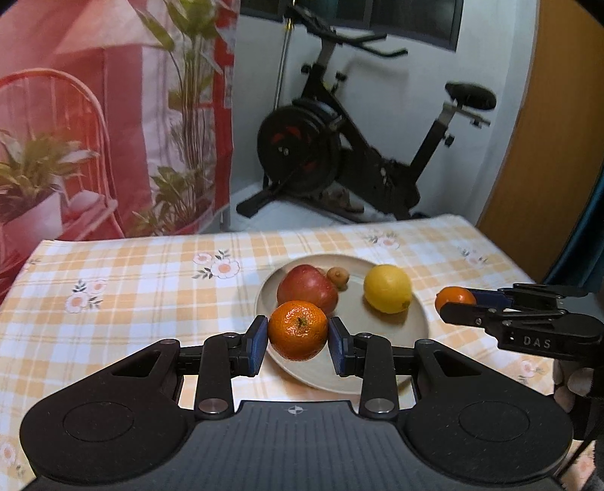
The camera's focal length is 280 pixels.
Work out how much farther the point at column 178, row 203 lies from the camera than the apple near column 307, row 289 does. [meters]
0.503
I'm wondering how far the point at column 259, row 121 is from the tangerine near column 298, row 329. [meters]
1.535
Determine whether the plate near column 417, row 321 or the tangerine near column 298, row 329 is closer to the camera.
tangerine
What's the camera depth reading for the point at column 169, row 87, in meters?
0.574
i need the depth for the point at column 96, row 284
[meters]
0.315
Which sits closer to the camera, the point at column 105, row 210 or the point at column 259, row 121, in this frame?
point at column 105, row 210
